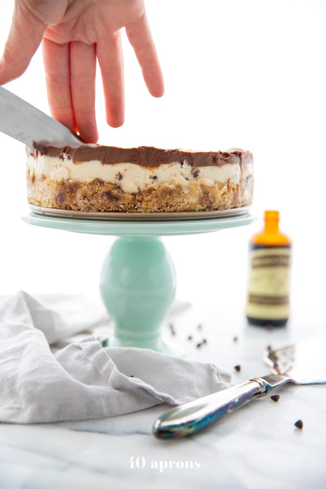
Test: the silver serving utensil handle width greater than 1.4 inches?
Nope
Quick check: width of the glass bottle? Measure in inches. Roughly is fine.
About 2 inches, judging by the image.
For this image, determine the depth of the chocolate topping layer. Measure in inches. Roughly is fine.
I'd estimate 29 inches.
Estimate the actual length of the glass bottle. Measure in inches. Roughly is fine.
My estimate is 5 inches.
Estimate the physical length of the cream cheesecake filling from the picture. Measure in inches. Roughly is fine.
close to 9 inches
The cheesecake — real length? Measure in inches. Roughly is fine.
Somewhere around 9 inches.
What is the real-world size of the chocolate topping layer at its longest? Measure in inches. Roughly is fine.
around 9 inches
